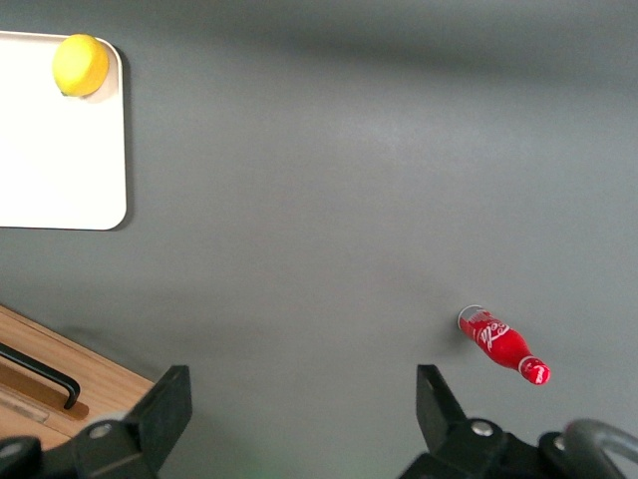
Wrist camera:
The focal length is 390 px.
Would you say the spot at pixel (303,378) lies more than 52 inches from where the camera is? no
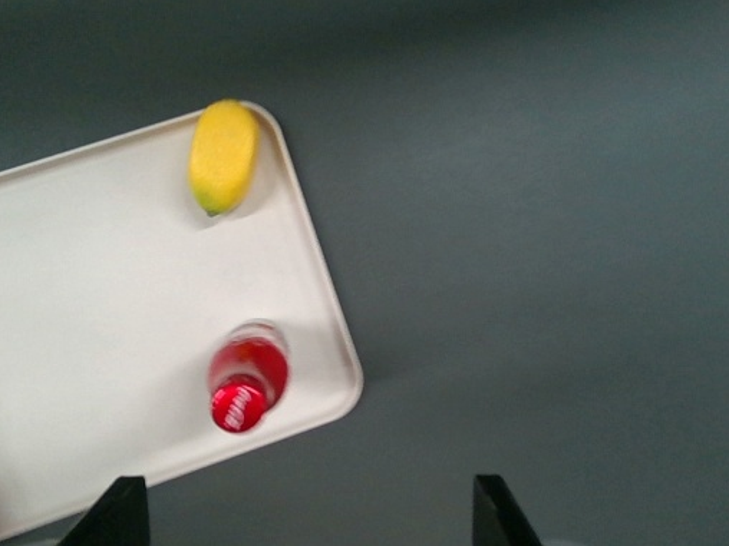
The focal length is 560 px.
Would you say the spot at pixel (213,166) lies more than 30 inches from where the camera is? no
